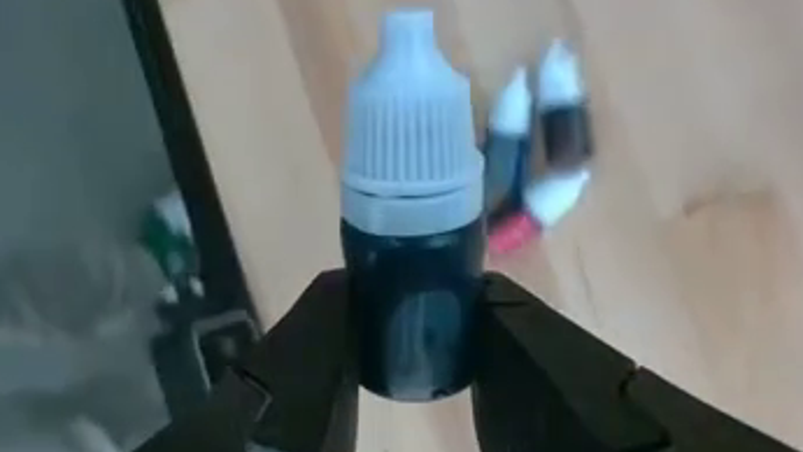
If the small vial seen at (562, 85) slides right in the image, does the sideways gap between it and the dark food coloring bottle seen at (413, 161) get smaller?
no

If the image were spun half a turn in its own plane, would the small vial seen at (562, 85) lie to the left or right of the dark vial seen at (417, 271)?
left

